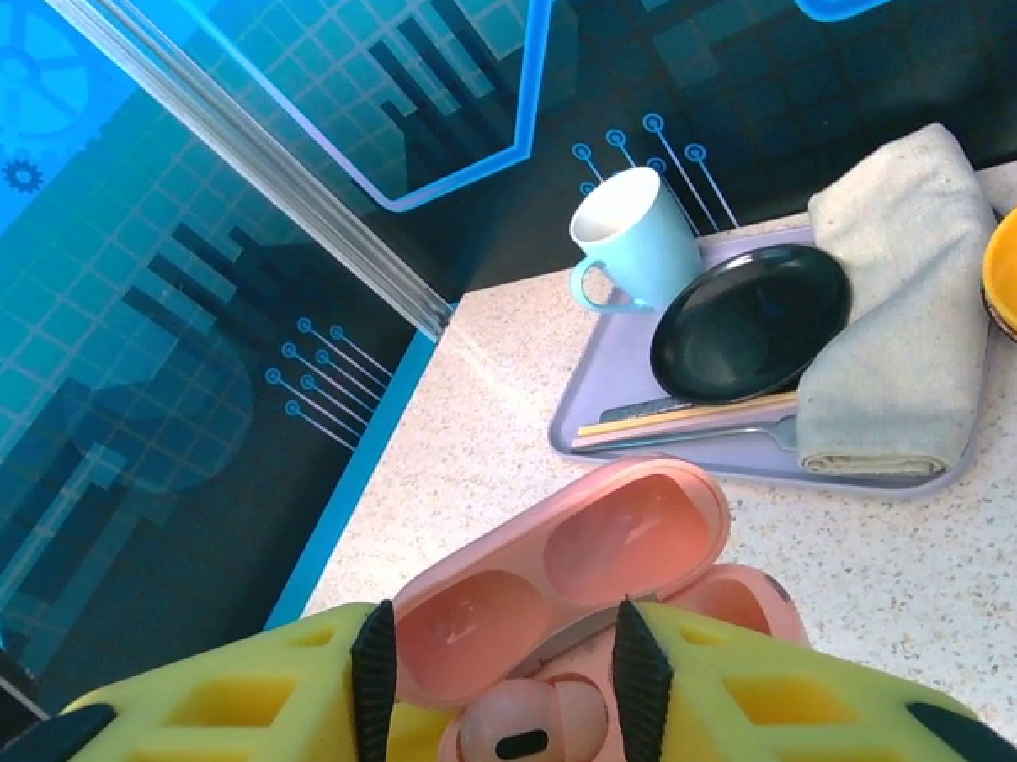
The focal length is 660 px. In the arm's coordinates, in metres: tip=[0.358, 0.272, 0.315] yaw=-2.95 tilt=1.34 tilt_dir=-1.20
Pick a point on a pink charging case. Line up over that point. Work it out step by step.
Pink charging case: at (628, 554)
Where the gripper would land: (565, 673)
Gap right in the picture ≈ 0.015 m
Gap up in the picture ≈ 0.013 m
Picture right, in the arm's axes = (cos(yaw), sin(yaw)) = (cos(-2.95), sin(-2.95)) = (-0.982, -0.190)
Picture up, in the arm's axes = (-sin(yaw), cos(yaw)) = (0.190, -0.982)
Move = gap right × picture right + gap up × picture up = 0.015 × (-0.982, -0.190) + 0.013 × (0.190, -0.982) = (-0.012, -0.016) m
Target = tip + move = (0.358, 0.272) + (-0.012, -0.016) = (0.346, 0.256) m
Length of the move = √((-0.012)² + (-0.016)²) = 0.02000 m
Lined up before moving (within 0.02 m)? 0.02000 ≥ 0.02, so no
